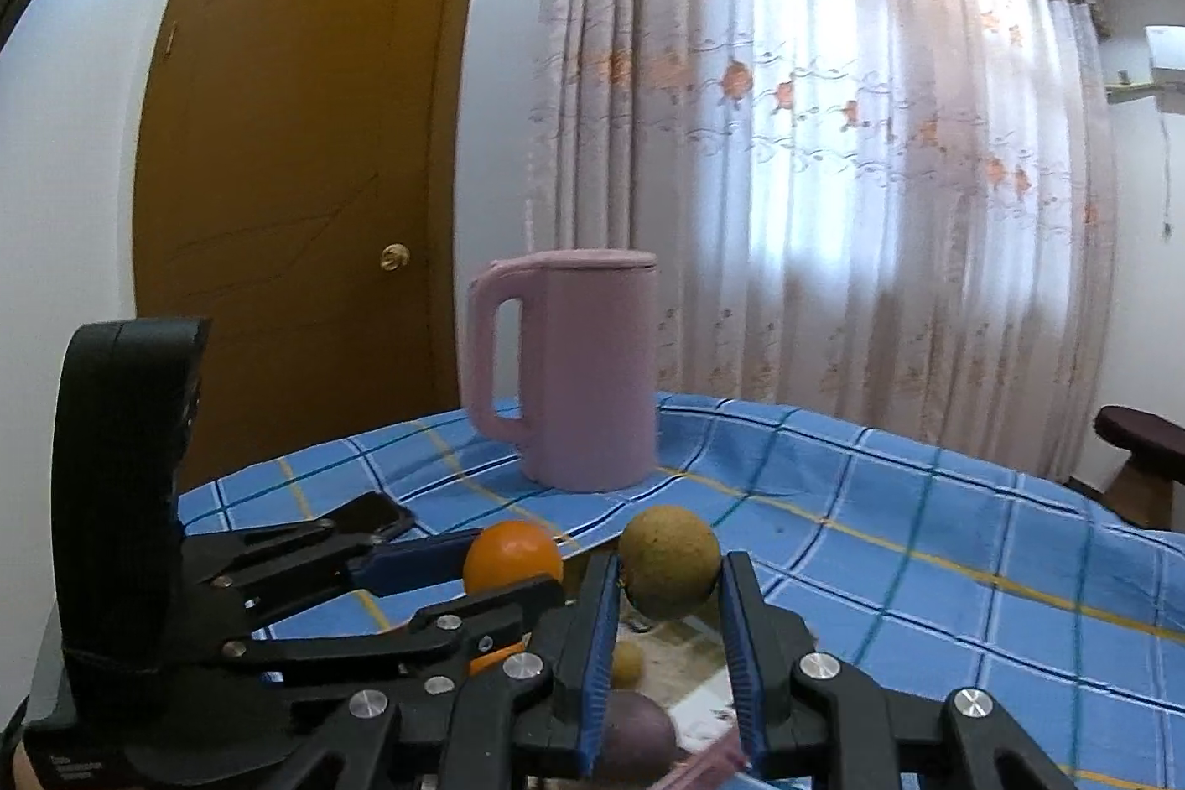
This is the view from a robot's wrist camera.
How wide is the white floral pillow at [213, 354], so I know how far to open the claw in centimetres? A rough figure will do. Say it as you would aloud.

not found

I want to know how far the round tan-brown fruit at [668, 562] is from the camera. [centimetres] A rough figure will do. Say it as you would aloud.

eleven centimetres

